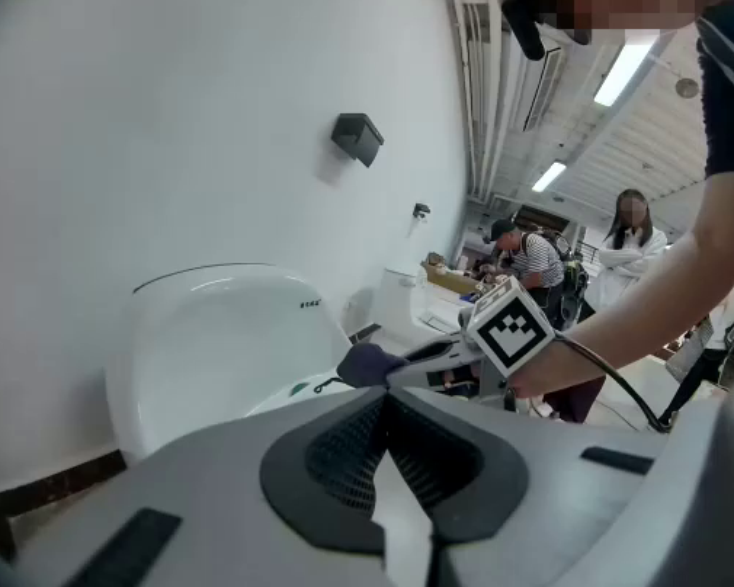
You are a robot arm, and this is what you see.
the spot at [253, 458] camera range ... 0.054 metres
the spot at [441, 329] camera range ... 1.083 metres
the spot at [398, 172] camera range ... 1.195 metres
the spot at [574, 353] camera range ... 0.175 metres
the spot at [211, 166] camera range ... 0.398 metres
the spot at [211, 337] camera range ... 0.242 metres
